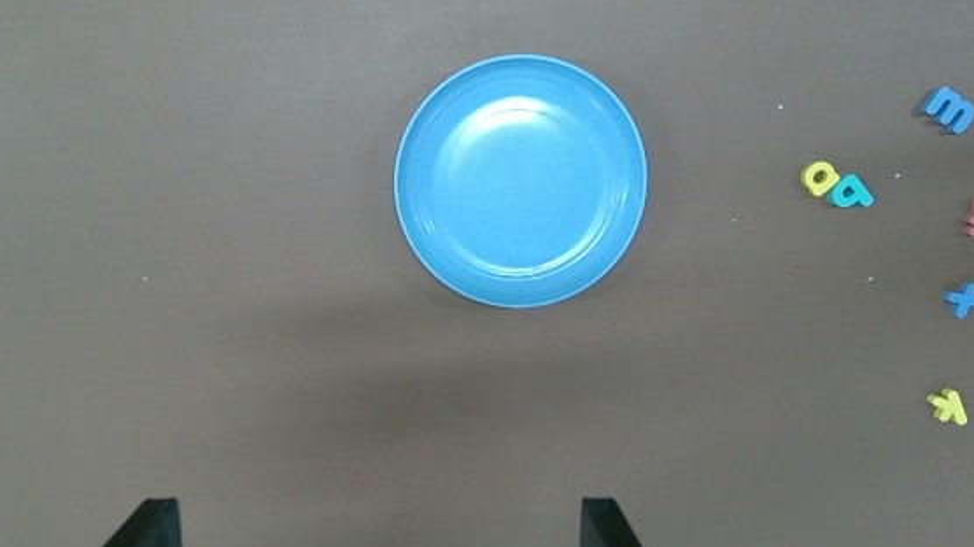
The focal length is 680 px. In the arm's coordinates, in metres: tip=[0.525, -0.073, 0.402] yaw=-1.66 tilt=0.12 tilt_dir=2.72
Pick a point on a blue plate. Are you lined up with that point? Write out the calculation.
Blue plate: pixel (519, 183)
Going straight down, the gripper lands at: (431, 237)
Error right in the picture ≈ 0.071 m
Error up in the picture ≈ 0.041 m
Picture right, in the arm's axes = (cos(yaw), sin(yaw)) = (cos(-1.66), sin(-1.66)) = (-0.089, -0.996)
Picture up, in the arm's axes = (-sin(yaw), cos(yaw)) = (0.996, -0.089)
Move = error right · picture right + error up · picture up = 0.071 · (-0.089, -0.996) + 0.041 · (0.996, -0.089) = (0.035, -0.074) m
Goal = tip + move = (0.525, -0.073) + (0.035, -0.074) = (0.560, -0.147) m
Distance to move = √(0.035² + (-0.074)²) = 0.082 m
Lined up (within 0.02 m)? 0.082 ≥ 0.02, so no
